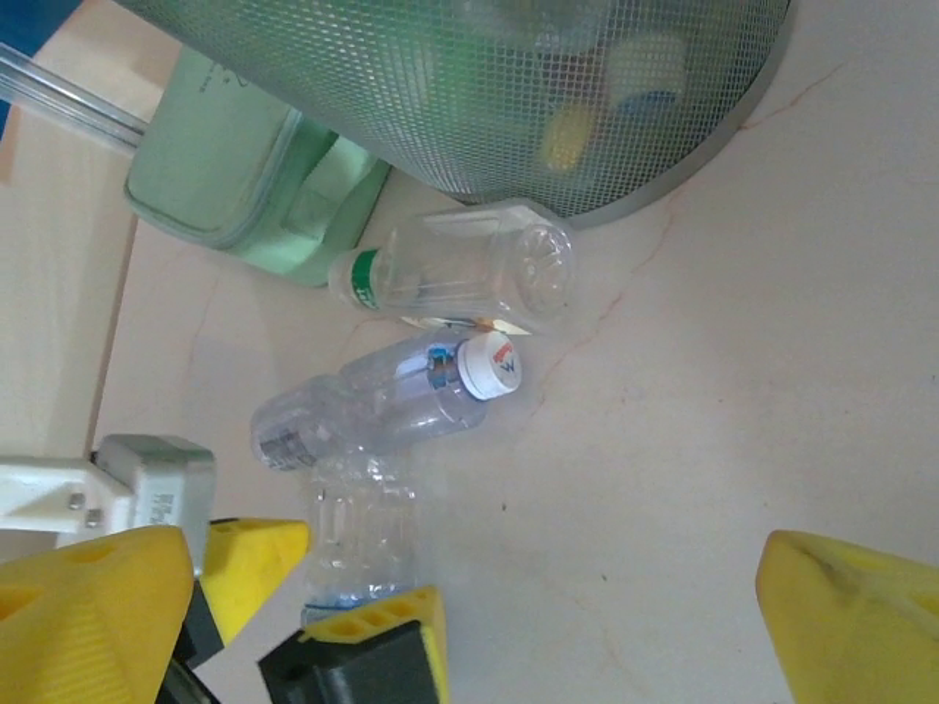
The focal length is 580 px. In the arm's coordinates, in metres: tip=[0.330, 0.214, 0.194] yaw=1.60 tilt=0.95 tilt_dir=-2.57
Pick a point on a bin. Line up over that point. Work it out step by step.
Bin: at (484, 88)
Where the gripper would land: (732, 544)
Offset right in the image ≈ -0.035 m
Offset up in the image ≈ 0.155 m
Image right, in the arm's axes = (cos(yaw), sin(yaw)) = (cos(1.60), sin(1.60)) = (-0.029, 1.000)
Image up, in the arm's axes = (-sin(yaw), cos(yaw)) = (-1.000, -0.029)
Move = offset right × image right + offset up × image up = -0.035 × (-0.029, 1.000) + 0.155 × (-1.000, -0.029) = (-0.154, -0.039) m
Goal = tip + move = (0.330, 0.214) + (-0.154, -0.039) = (0.176, 0.175) m
Distance to move = √((-0.154)² + (-0.039)²) = 0.159 m
Already lined up (within 0.02 m)? 0.159 ≥ 0.02, so no
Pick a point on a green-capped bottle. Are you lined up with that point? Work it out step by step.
Green-capped bottle: at (454, 272)
Where the gripper would land: (732, 544)
Offset right in the image ≈ -0.098 m
Offset up in the image ≈ 0.126 m
Image right, in the arm's axes = (cos(yaw), sin(yaw)) = (cos(1.60), sin(1.60)) = (-0.029, 1.000)
Image up, in the arm's axes = (-sin(yaw), cos(yaw)) = (-1.000, -0.029)
Move = offset right × image right + offset up × image up = -0.098 × (-0.029, 1.000) + 0.126 × (-1.000, -0.029) = (-0.123, -0.102) m
Goal = tip + move = (0.330, 0.214) + (-0.123, -0.102) = (0.207, 0.112) m
Distance to move = √((-0.123)² + (-0.102)²) = 0.160 m
Lined up (within 0.02 m)? 0.160 ≥ 0.02, so no
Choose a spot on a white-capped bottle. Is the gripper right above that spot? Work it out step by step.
White-capped bottle: at (383, 405)
Where the gripper would land: (732, 544)
Offset right in the image ≈ -0.150 m
Offset up in the image ≈ 0.067 m
Image right, in the arm's axes = (cos(yaw), sin(yaw)) = (cos(1.60), sin(1.60)) = (-0.029, 1.000)
Image up, in the arm's axes = (-sin(yaw), cos(yaw)) = (-1.000, -0.029)
Move = offset right × image right + offset up × image up = -0.150 × (-0.029, 1.000) + 0.067 × (-1.000, -0.029) = (-0.063, -0.152) m
Goal = tip + move = (0.330, 0.214) + (-0.063, -0.152) = (0.267, 0.062) m
Distance to move = √((-0.063)² + (-0.152)²) = 0.165 m
Lined up (within 0.02 m)? 0.165 ≥ 0.02, so no
